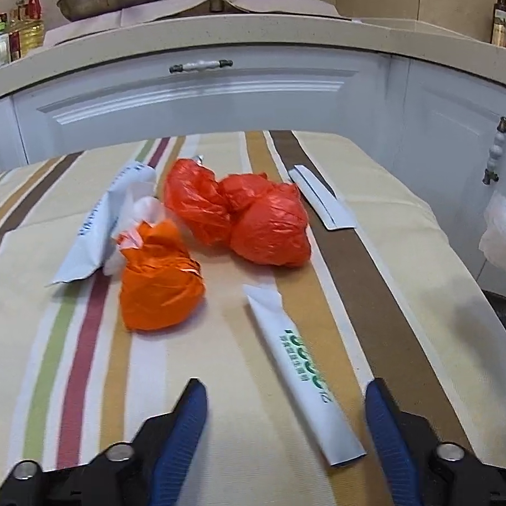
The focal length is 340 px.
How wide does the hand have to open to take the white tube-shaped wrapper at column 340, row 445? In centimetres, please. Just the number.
1.4

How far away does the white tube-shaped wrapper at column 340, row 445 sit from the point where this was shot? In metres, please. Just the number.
0.114

